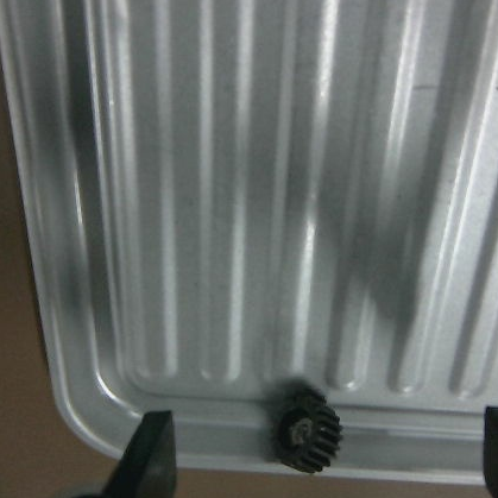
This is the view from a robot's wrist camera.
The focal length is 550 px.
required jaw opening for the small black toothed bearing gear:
2.1 centimeters
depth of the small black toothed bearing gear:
17.5 centimeters
